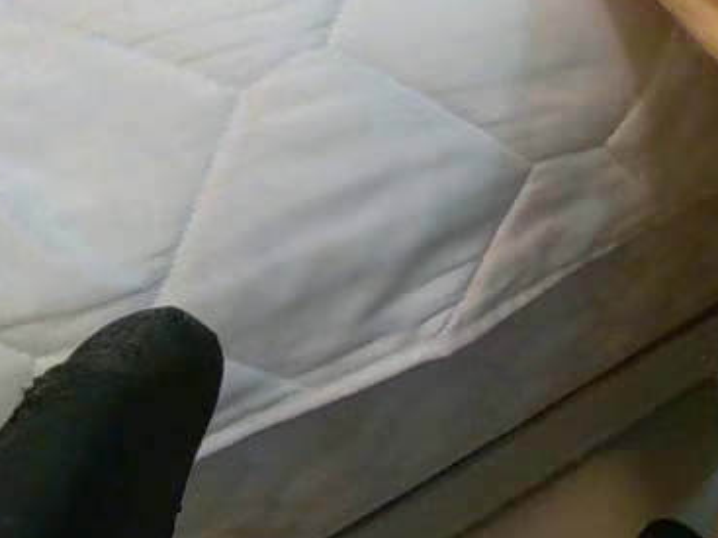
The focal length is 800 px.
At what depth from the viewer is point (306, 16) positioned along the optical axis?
10.49 inches

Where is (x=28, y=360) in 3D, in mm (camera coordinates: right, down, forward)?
(-102, 29, 247)

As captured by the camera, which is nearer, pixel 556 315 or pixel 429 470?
pixel 556 315

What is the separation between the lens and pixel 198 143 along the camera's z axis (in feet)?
0.84

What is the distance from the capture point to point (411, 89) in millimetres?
264

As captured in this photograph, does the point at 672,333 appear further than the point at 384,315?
Yes

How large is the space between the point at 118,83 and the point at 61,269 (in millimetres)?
63

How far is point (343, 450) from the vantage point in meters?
0.36

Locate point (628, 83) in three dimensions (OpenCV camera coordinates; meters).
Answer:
(0.096, -0.066, 0.278)

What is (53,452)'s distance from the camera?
0.222ft

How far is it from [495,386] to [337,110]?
18.5cm

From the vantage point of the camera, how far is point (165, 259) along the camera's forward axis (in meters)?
0.25

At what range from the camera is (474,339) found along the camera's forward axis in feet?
1.01

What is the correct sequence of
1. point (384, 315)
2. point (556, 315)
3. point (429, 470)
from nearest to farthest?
point (384, 315), point (556, 315), point (429, 470)

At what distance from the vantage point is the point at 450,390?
0.36 meters

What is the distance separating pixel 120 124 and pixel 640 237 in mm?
214

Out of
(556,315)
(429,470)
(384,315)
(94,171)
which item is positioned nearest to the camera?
(94,171)

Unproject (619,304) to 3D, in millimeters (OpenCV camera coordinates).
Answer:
(128, 18, 381)

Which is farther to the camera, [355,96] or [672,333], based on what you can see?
[672,333]

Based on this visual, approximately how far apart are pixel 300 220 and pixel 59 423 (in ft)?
0.63

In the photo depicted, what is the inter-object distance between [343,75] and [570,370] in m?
0.24

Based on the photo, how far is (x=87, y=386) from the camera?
0.255ft

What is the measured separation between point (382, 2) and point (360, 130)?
1.74 inches
